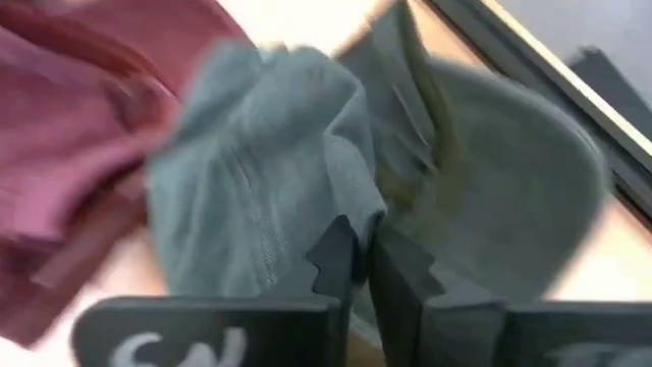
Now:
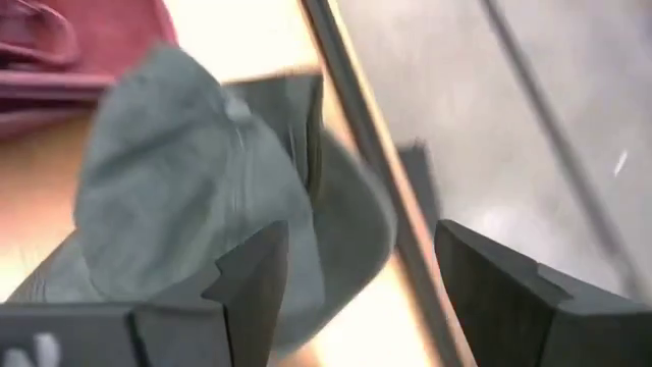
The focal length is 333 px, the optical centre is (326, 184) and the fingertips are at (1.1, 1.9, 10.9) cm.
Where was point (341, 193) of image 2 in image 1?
[491, 130]
